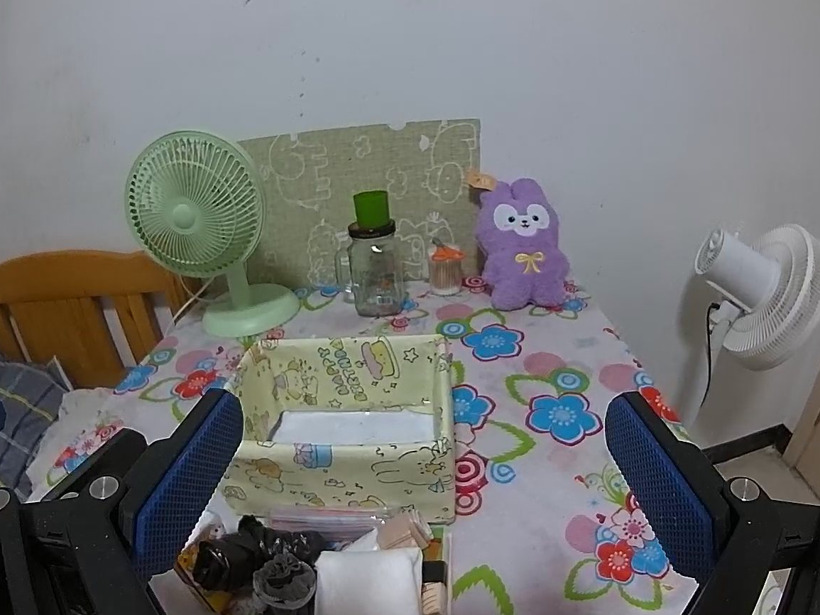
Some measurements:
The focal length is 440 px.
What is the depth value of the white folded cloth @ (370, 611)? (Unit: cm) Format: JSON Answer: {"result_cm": 21}
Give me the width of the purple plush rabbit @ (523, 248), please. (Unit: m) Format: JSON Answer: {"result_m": 0.12}
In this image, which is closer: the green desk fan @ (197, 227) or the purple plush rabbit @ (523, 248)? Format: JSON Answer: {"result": "green desk fan"}
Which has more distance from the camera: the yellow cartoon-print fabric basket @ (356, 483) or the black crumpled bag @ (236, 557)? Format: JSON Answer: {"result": "yellow cartoon-print fabric basket"}
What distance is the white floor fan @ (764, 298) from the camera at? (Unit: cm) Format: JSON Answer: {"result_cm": 61}
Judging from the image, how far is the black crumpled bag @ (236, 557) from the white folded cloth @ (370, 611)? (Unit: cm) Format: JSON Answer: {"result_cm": 10}
